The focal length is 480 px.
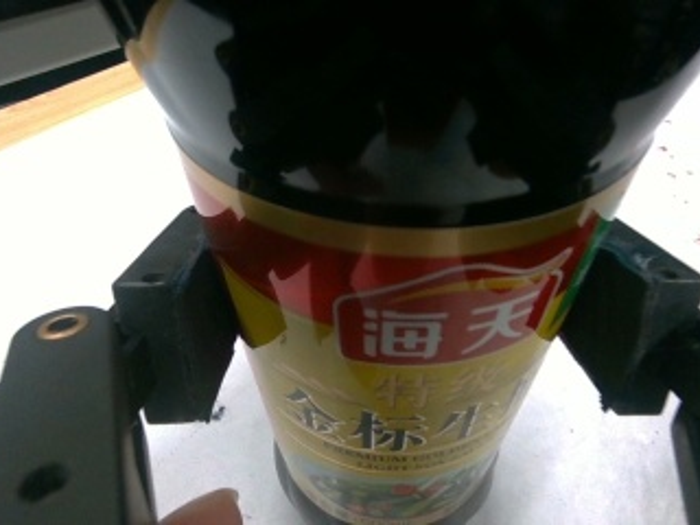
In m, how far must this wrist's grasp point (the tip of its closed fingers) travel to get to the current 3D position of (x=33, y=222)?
0.276

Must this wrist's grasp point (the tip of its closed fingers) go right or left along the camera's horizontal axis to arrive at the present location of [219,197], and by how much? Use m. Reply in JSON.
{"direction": "left", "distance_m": 0.026}

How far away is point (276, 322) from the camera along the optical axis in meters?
0.076

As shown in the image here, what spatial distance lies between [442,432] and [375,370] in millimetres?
23

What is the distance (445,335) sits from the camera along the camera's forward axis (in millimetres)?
69

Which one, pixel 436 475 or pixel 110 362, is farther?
pixel 436 475

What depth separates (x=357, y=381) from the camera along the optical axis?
0.078 m

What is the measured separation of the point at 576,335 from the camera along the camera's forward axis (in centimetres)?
9.6

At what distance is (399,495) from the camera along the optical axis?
10.4 centimetres

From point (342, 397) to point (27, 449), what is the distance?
4.5cm

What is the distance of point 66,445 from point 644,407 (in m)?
0.093

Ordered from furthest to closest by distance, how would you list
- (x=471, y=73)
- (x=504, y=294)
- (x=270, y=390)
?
(x=270, y=390) → (x=504, y=294) → (x=471, y=73)

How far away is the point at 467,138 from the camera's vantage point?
0.048 m

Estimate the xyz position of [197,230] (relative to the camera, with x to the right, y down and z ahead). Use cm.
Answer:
(-2.9, -0.6, 9.3)

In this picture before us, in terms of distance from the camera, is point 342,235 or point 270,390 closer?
point 342,235

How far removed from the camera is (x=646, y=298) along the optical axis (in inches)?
3.04

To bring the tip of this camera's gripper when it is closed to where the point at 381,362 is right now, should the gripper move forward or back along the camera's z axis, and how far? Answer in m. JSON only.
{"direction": "back", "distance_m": 0.034}

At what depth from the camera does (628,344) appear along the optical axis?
82mm

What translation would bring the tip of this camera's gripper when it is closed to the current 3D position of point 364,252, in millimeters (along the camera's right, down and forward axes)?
(-6, 3, -48)

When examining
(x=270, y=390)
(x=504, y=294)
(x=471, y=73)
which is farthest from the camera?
(x=270, y=390)

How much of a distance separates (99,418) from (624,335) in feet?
0.273

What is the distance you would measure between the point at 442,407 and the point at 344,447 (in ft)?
0.076

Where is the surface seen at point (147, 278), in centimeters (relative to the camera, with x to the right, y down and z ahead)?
(-3.3, 0.3, 7.9)

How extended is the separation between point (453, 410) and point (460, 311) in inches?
1.01

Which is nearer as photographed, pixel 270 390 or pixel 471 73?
pixel 471 73

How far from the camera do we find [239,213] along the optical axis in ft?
0.211

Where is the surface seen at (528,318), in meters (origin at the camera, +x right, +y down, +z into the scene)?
(0.027, 0.009, 0.072)
